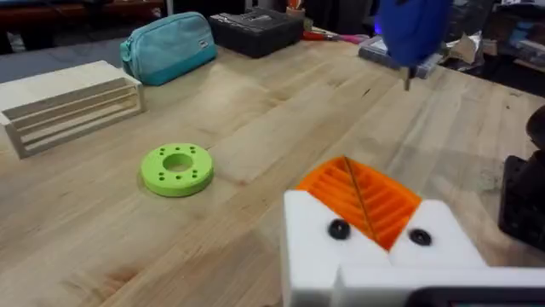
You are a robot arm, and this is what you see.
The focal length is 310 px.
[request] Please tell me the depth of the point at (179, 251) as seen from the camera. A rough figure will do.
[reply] 13 in
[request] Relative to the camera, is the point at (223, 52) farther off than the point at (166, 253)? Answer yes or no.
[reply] Yes
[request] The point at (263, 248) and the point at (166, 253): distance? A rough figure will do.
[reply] 4 in
